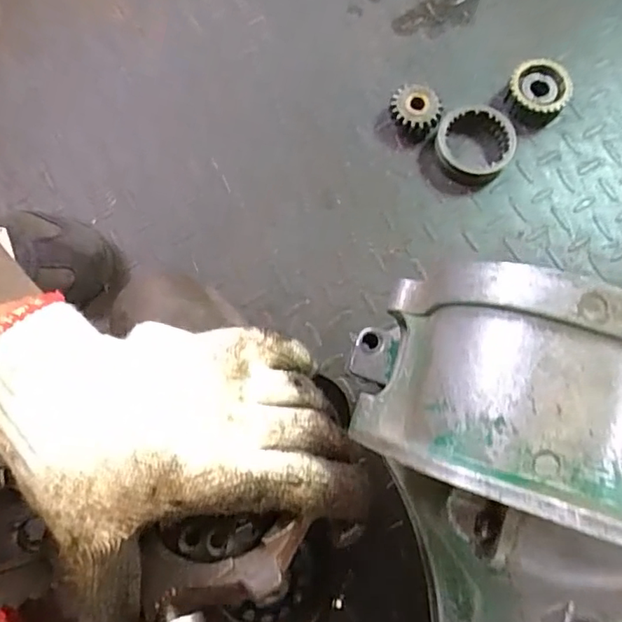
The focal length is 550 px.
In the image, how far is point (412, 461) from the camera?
206 mm

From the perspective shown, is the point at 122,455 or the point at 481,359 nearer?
the point at 481,359

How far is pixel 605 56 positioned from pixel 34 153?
1.848ft

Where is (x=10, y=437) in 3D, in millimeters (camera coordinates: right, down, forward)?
(-126, 53, 230)

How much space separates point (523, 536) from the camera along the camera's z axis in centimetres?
24.5

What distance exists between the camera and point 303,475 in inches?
9.26

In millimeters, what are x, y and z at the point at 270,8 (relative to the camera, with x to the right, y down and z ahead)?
(-40, -302, 548)

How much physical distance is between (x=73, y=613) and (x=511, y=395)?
0.376 metres

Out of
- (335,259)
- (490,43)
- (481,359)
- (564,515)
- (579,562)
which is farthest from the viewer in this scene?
(490,43)

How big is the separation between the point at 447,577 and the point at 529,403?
0.150m

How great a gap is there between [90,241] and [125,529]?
28.6 cm

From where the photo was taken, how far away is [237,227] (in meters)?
0.498

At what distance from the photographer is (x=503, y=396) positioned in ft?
0.641

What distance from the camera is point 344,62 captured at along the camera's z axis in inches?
20.96

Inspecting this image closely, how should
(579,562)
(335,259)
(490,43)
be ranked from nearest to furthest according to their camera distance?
(579,562) → (335,259) → (490,43)

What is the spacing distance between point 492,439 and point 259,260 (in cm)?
32.9

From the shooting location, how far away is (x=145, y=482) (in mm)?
230

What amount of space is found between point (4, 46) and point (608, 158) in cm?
58.8

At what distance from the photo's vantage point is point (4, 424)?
0.754 feet

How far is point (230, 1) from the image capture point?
555 mm

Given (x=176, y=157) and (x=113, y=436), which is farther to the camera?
(x=176, y=157)

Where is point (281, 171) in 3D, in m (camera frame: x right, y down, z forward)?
(-0.026, -0.127, 0.501)

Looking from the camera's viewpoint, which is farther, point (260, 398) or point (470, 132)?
point (470, 132)
